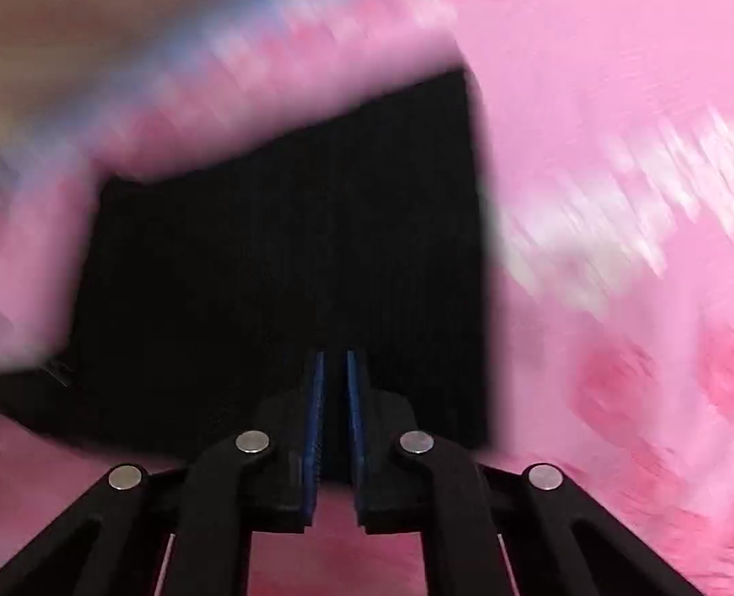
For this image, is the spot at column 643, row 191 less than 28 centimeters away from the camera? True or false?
True
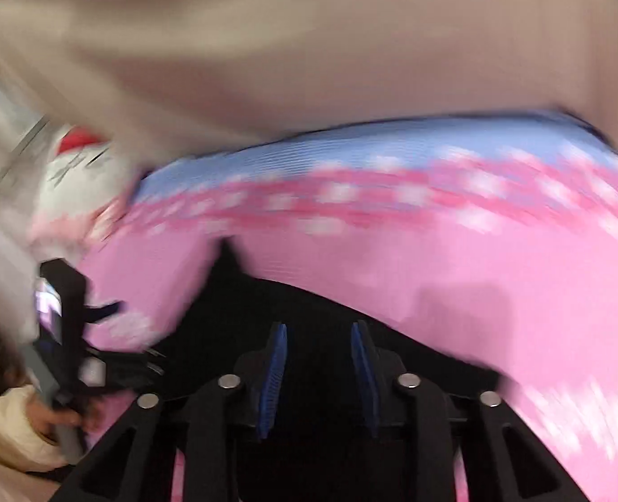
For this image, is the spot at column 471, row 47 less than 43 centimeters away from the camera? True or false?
True
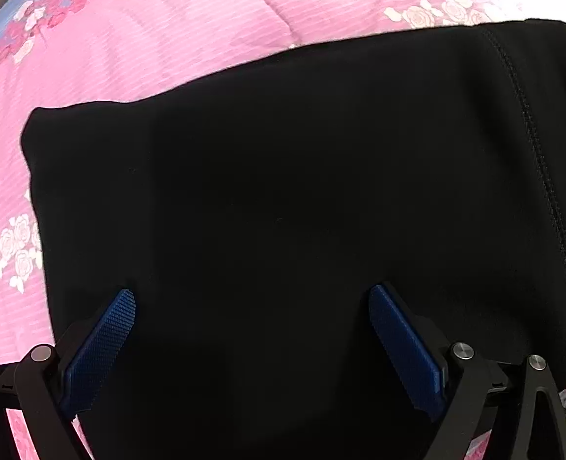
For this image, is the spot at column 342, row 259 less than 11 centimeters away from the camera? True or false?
False
